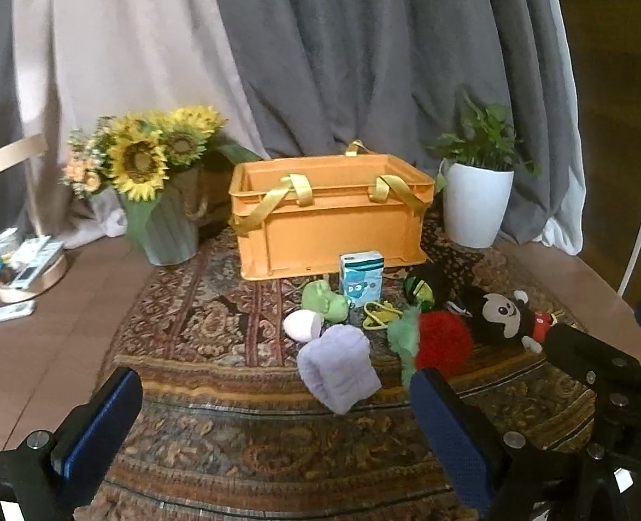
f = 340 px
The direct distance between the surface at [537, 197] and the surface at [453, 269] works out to 26 centimeters.
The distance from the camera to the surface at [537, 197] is 56 centimeters.
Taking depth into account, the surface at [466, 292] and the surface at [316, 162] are 35 centimeters apart.
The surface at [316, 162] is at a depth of 60 centimeters.
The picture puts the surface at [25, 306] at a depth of 42 centimeters.
